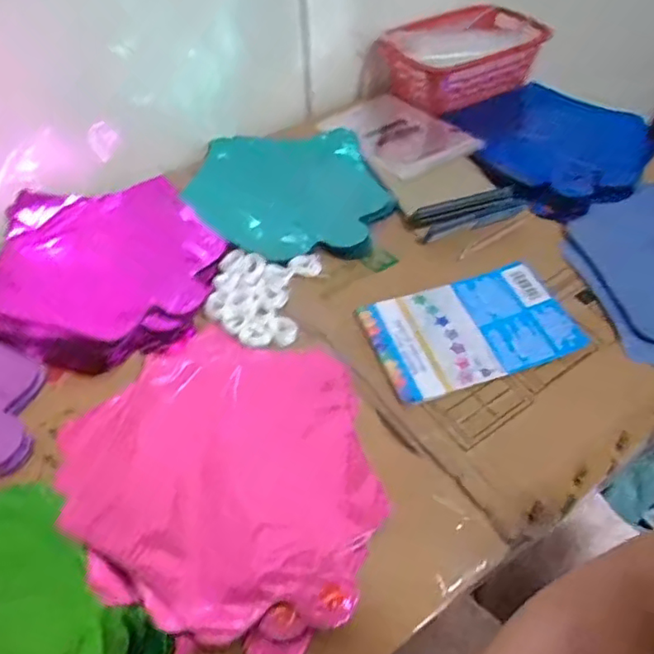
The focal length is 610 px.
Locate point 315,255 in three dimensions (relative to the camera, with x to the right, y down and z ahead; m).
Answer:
(-0.012, -0.074, 0.630)

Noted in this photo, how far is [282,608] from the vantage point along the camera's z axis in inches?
15.99

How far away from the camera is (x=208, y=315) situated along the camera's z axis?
1.930ft

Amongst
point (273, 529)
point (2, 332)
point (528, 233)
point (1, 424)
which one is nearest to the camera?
point (273, 529)

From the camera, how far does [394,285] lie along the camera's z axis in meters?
0.633

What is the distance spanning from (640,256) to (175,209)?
0.528 m

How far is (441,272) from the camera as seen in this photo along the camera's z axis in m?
0.655

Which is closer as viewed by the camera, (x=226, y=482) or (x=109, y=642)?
(x=109, y=642)

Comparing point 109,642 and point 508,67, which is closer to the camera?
point 109,642

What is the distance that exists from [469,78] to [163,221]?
0.524m

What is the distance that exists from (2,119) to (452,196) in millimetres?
557

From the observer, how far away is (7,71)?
0.721 meters

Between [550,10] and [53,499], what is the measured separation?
0.866m

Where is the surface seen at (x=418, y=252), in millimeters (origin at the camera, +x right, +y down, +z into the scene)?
(99, -81, 662)

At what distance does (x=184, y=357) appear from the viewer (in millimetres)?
549

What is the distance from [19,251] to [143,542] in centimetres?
39.9

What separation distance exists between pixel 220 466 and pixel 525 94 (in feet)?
2.251

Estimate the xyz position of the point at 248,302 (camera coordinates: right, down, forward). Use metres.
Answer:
(-0.077, -0.024, 0.594)

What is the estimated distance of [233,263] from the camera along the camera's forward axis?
0.625 meters

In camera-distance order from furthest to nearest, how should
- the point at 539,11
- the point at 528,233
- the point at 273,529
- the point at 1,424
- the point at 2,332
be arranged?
the point at 539,11 → the point at 528,233 → the point at 2,332 → the point at 1,424 → the point at 273,529

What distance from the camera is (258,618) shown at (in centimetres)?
40.1

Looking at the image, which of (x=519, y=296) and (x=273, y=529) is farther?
(x=519, y=296)

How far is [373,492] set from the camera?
0.467m
